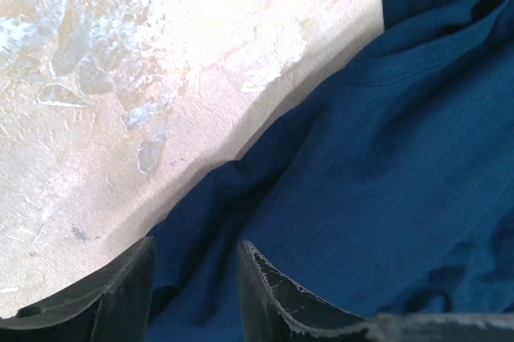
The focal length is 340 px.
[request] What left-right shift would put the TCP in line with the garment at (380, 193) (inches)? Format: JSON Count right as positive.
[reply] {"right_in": 4.3}
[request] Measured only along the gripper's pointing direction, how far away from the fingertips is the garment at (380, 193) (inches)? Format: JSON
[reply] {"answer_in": 2.1}
